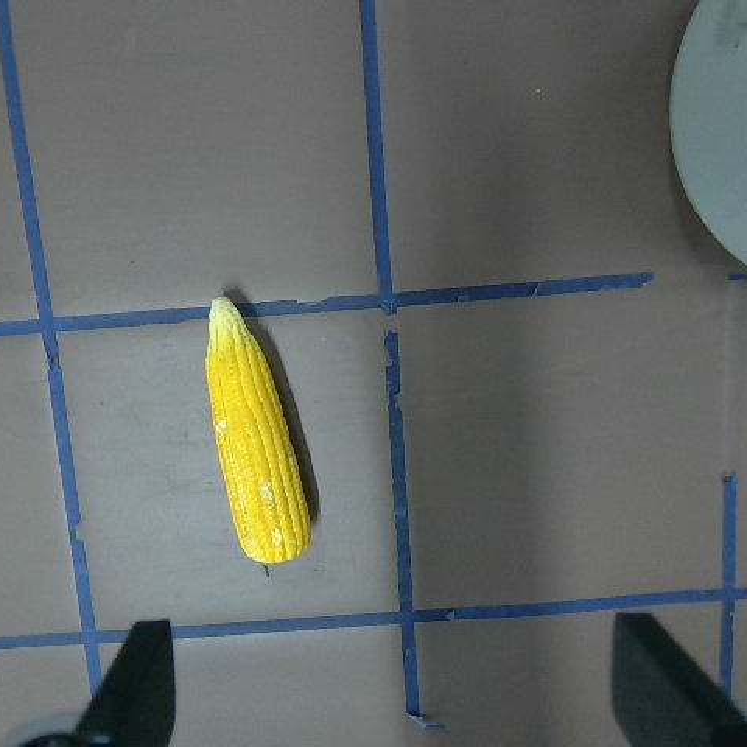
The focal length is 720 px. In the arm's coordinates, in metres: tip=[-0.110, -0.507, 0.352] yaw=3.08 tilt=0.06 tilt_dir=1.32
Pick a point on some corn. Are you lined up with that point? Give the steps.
Corn: pixel (270, 512)
Spot straight below the gripper: (354, 375)
Gap right in the picture ~ -0.059 m
Gap up in the picture ~ -0.092 m
Picture right, in the arm's axes = (cos(yaw), sin(yaw)) = (cos(3.08), sin(3.08)) = (-0.998, 0.062)
Picture up, in the arm's axes = (-sin(yaw), cos(yaw)) = (-0.062, -0.998)
Move = gap right * picture right + gap up * picture up = -0.059 * (-0.998, 0.062) + (-0.092) * (-0.062, -0.998) = (0.065, 0.088) m
Target = tip + move = (-0.110, -0.507) + (0.065, 0.088) = (-0.045, -0.419) m
Distance to move = sqrt(0.065**2 + 0.088**2) = 0.109 m
Lined up (within 0.02 m)? 0.109 >= 0.02, so no
